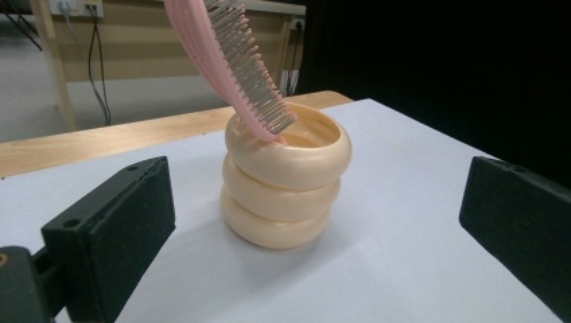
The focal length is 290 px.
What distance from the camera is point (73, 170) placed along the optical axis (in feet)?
0.943

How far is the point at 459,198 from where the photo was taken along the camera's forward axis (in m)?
0.370

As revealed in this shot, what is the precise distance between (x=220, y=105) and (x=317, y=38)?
886mm

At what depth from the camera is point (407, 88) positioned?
1102 millimetres

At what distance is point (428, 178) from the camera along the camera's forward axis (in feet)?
1.301

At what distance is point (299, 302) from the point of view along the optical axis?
0.704 feet

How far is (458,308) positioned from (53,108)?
214.7 centimetres

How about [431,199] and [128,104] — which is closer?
[431,199]

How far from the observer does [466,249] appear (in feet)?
0.962

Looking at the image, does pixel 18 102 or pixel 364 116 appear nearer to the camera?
pixel 364 116

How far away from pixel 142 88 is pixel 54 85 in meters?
0.667

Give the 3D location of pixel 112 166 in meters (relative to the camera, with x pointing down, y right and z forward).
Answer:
(0.005, -0.180, 0.302)

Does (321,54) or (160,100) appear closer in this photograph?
(321,54)

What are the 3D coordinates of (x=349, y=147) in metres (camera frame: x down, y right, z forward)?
(-0.011, 0.050, 0.229)

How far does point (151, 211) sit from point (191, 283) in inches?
6.21

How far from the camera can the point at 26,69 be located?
206.6cm

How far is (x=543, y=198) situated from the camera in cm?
7.0
